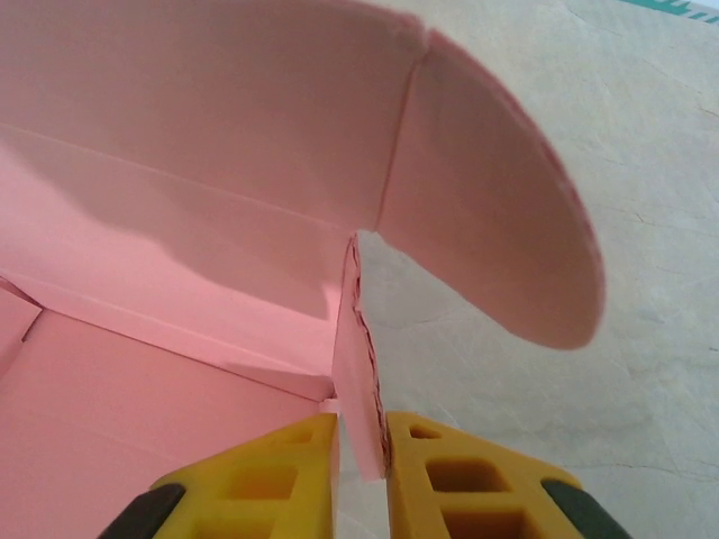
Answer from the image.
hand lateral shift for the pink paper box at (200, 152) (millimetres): 29 to the left
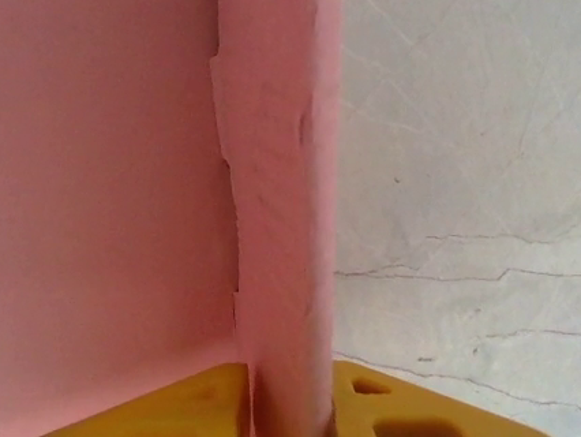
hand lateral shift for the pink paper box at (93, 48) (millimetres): 32 to the left
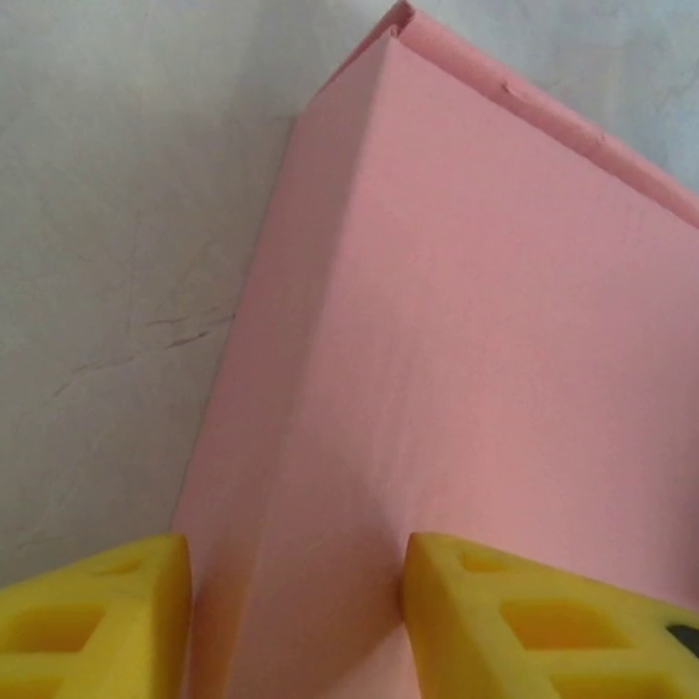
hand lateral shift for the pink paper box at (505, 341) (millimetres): 36 to the right
